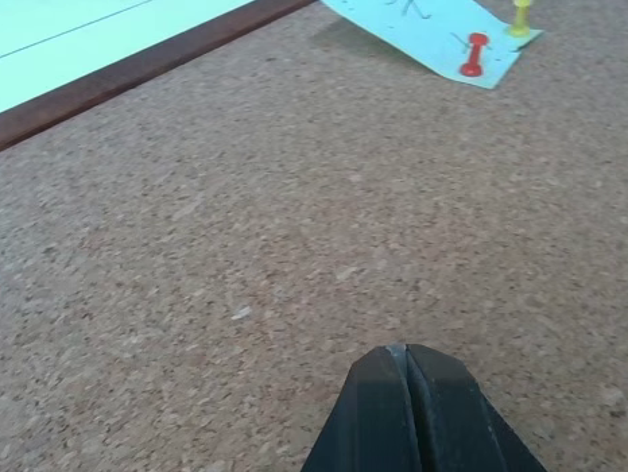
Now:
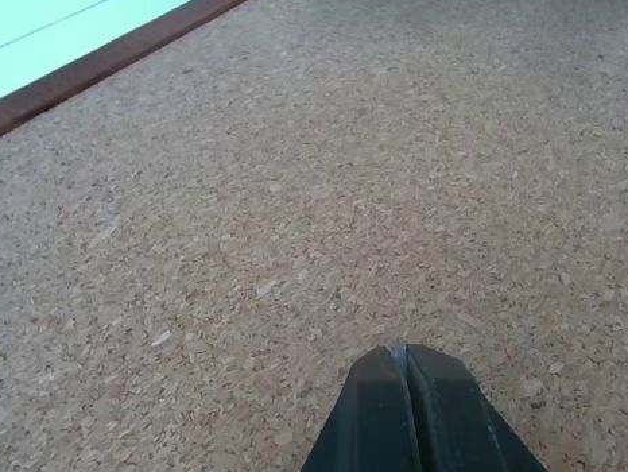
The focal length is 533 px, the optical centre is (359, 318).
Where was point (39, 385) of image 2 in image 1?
[123, 346]
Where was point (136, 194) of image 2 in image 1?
[220, 173]
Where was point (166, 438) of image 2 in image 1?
[244, 410]
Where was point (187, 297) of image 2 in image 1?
[268, 276]
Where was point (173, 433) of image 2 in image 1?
[251, 405]
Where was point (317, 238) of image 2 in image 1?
[397, 229]
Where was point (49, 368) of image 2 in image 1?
[132, 332]
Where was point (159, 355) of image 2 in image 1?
[239, 329]
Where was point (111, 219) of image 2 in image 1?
[194, 194]
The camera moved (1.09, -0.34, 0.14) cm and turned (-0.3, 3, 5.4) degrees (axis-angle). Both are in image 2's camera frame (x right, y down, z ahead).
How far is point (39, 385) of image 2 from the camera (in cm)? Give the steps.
Match in image 1: (123, 346)
Lens distortion: small
With the camera's turn undone = (123, 346) rotated by (0.3, -3, -5.4) degrees = (93, 368)
Parallax in x = 93 - 39 = 54 px
Pixels from centre = 93 - 359 = -266 px
Depth = (focal length × move right - pixels from centre × move ahead) / parallax = (533 × 1.09 - (-266) × 0.14) / 54 = (580.97 - (-37.24)) / 54 = 618.21 / 54 = 11.4 cm
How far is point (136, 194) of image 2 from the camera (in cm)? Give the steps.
Match in image 1: (220, 173)
Lens distortion: small
With the camera's turn undone = (220, 173) rotated by (0.3, -3, -5.4) degrees = (176, 183)
Parallax in x = 176 - 136 = 40 px
Pixels from centre = 176 - 359 = -183 px
Depth = (focal length × move right - pixels from centre × move ahead) / parallax = (533 × 1.09 - (-183) × 0.14) / 40 = (580.97 - (-25.62)) / 40 = 606.59 / 40 = 15.2 cm
